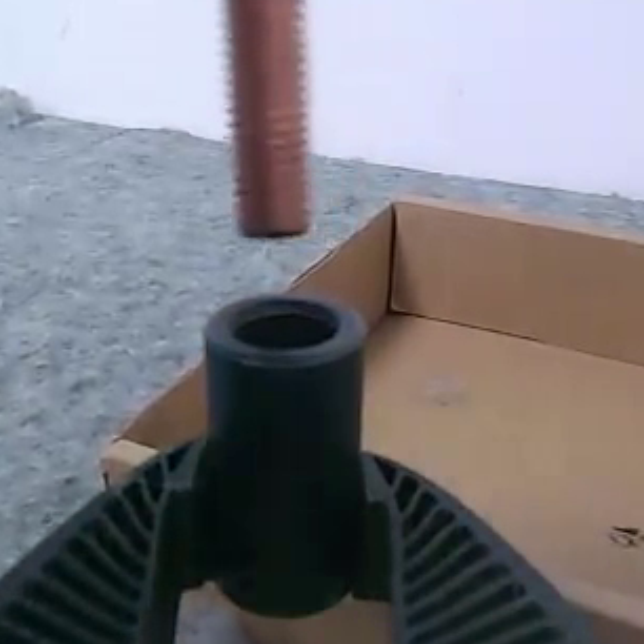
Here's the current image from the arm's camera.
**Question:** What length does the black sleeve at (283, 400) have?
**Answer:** 4.2 centimeters.

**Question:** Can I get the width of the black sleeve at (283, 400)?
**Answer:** 2.0 centimeters.

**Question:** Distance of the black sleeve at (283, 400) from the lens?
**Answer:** 11.3 centimeters.

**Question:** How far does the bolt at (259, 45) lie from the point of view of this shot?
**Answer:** 9.9 centimeters.

